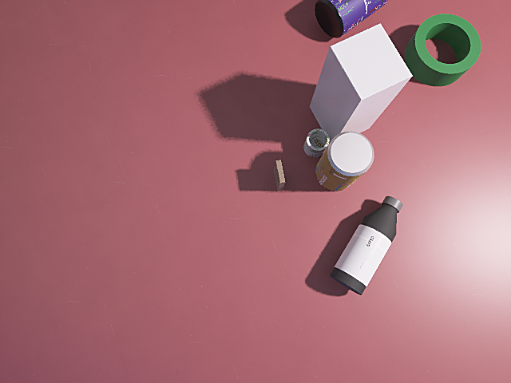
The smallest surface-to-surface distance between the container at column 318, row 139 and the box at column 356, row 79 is 0.8 cm.
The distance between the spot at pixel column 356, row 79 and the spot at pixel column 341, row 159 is 11.1 cm.
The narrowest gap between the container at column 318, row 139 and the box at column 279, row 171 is 5.6 cm.
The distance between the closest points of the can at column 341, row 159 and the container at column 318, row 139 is 0.5 cm.
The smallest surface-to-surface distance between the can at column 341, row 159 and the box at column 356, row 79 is 1.3 cm.
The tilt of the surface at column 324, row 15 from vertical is 0 deg.
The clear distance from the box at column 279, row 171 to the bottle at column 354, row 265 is 13.4 cm.
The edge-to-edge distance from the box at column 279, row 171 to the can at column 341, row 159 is 6.0 cm.
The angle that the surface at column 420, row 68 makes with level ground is 90 deg.
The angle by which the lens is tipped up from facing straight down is 11 deg.
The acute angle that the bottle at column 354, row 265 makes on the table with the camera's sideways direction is 57 deg.
